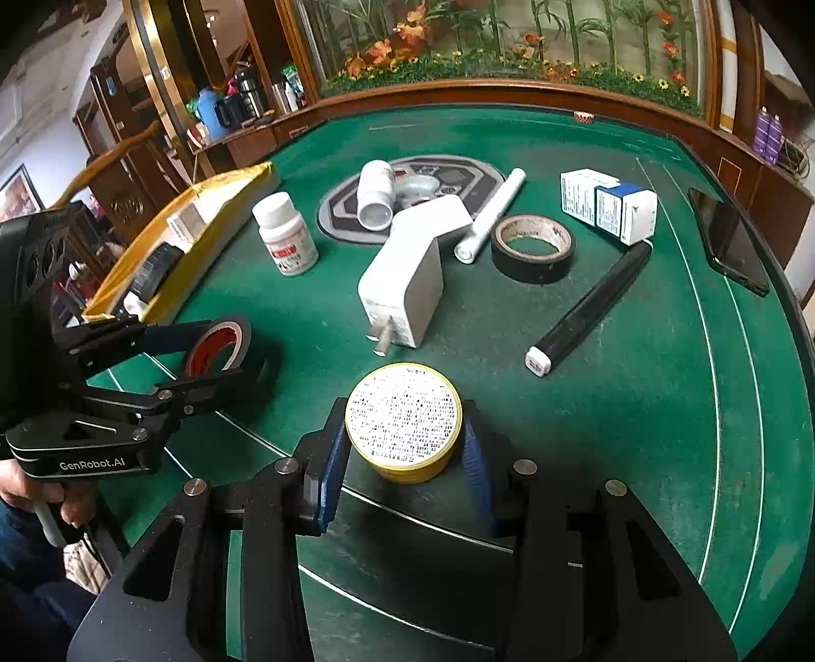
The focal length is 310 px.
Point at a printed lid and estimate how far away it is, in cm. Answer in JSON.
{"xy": [404, 420], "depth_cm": 9.7}
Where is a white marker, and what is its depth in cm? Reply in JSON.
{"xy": [492, 214], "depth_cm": 21.9}
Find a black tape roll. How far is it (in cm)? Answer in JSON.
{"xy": [533, 247], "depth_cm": 20.6}
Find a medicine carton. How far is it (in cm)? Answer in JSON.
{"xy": [609, 204], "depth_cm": 17.2}
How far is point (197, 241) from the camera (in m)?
0.259
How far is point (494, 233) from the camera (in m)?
0.195
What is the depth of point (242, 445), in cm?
15.2
